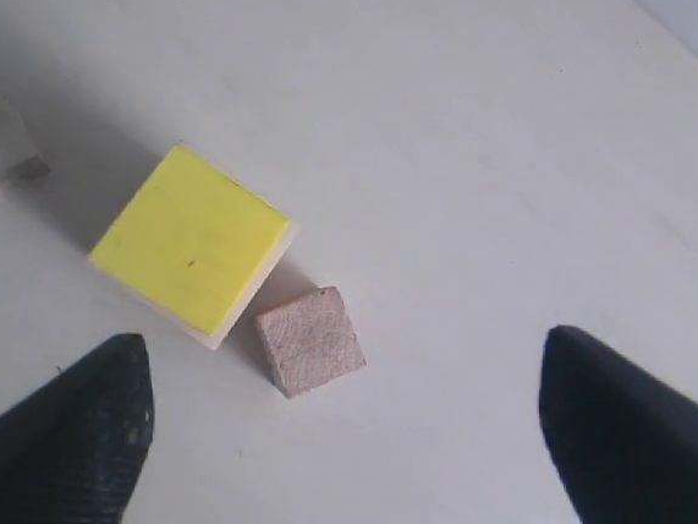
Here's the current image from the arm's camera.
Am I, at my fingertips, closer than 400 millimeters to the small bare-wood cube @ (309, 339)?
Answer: Yes
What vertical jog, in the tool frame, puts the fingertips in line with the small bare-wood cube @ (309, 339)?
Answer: 118 millimeters down
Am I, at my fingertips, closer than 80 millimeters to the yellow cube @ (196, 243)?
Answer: No
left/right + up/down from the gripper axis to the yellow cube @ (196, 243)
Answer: 60 millimeters left / 29 millimeters down
